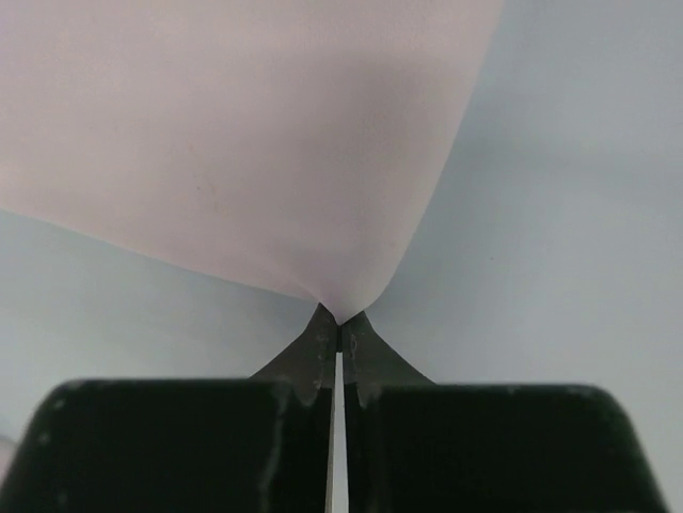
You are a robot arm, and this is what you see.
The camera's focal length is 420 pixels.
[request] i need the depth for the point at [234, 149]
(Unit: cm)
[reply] 12.6
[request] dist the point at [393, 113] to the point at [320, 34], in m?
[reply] 0.026
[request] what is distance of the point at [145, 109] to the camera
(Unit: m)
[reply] 0.127
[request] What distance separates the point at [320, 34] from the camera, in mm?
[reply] 103
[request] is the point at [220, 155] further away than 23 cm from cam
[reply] No.
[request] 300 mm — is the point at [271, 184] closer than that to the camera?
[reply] Yes.
